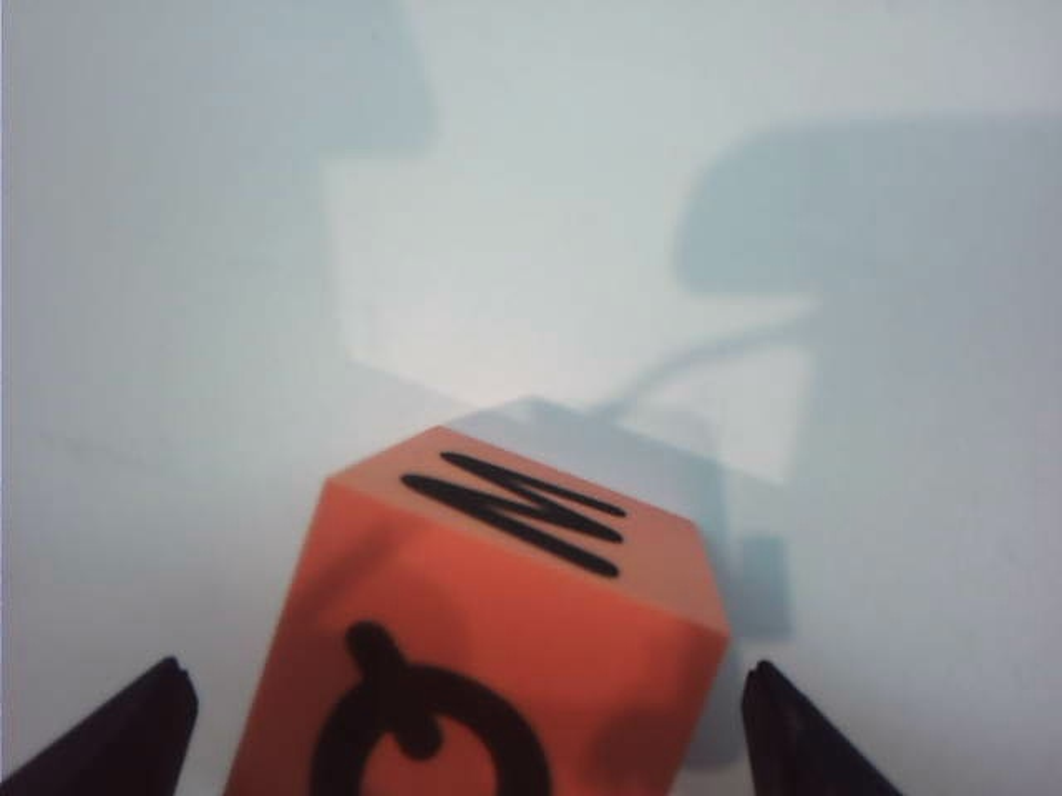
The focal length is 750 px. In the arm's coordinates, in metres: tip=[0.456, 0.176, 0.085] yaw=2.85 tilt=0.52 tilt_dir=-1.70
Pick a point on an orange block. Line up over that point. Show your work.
Orange block: at (503, 629)
Going straight down, the gripper lands at: (470, 689)
Offset right in the picture ≈ 0.004 m
Offset up in the picture ≈ 0.010 m
Picture right, in the arm's axes = (cos(yaw), sin(yaw)) = (cos(2.85), sin(2.85)) = (-0.958, 0.287)
Picture up, in the arm's axes = (-sin(yaw), cos(yaw)) = (-0.287, -0.958)
Move = offset right × picture right + offset up × picture up = 0.004 × (-0.958, 0.287) + 0.010 × (-0.287, -0.958) = (-0.007, -0.008) m
New position = tip + move = (0.456, 0.176) + (-0.007, -0.008) = (0.449, 0.168) m
Length of the move = √((-0.007)² + (-0.008)²) = 0.011 m
Lined up before the move (within 0.02 m)? 0.011 < 0.02, so yes
